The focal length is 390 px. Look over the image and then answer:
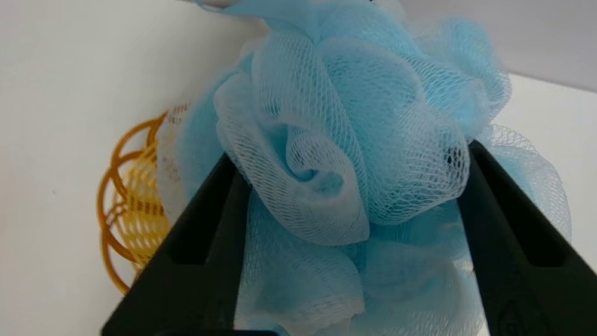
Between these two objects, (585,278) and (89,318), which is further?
(89,318)

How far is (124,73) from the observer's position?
10.46 inches

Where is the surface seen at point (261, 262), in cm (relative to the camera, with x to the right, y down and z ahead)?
(-1.0, 2.6, 10.8)

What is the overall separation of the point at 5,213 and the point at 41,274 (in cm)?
4.6

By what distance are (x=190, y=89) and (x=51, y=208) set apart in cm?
11.3

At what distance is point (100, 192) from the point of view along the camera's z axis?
250 millimetres

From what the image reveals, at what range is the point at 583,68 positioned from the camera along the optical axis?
0.769 ft

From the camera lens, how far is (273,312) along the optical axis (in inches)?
4.17

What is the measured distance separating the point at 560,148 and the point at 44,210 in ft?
1.101

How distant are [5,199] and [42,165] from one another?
1.15 inches

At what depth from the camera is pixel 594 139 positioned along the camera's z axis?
25.0cm

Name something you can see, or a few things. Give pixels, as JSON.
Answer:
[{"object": "pouf", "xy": [351, 122]}]

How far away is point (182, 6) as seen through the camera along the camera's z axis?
0.903 ft

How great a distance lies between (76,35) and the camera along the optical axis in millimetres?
272

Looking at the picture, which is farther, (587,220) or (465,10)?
(587,220)

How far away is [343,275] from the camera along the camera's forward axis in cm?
10.3

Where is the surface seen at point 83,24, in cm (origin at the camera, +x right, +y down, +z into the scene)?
(-14.9, -10.0, 27.4)

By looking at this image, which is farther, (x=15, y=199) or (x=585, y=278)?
(x=15, y=199)
